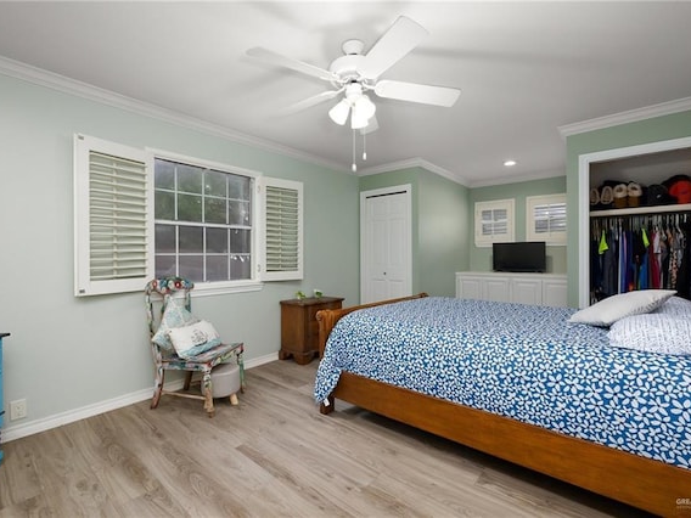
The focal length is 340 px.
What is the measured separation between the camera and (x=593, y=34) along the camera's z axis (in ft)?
6.54

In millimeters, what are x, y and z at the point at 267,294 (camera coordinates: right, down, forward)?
(-909, 417, 4001)

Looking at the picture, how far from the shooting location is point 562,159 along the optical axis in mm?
4595

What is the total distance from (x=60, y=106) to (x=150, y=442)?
2503 mm

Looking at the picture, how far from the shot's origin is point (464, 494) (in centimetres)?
174

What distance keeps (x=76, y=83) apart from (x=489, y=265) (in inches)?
227

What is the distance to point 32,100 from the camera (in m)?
2.48

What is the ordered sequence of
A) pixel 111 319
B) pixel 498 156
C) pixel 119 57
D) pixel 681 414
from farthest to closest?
1. pixel 498 156
2. pixel 111 319
3. pixel 119 57
4. pixel 681 414

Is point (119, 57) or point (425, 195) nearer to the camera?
point (119, 57)

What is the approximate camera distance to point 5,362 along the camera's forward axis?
92.9 inches

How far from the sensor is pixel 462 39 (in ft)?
6.73

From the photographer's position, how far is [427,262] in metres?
4.84

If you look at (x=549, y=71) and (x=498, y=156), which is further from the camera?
(x=498, y=156)

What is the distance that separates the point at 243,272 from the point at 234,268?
0.42 feet

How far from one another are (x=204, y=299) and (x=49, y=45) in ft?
7.14

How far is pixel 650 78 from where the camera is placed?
248cm

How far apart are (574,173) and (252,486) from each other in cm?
384

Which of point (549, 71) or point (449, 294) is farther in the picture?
point (449, 294)

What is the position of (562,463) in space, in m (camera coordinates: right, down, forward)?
(1.05, 0.99, 1.61)

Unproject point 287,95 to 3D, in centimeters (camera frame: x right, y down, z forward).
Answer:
(-47, -134, 280)

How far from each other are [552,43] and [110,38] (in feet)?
8.90

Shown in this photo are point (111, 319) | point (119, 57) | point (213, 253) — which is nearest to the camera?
point (119, 57)

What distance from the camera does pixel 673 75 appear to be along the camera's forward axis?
2440 millimetres
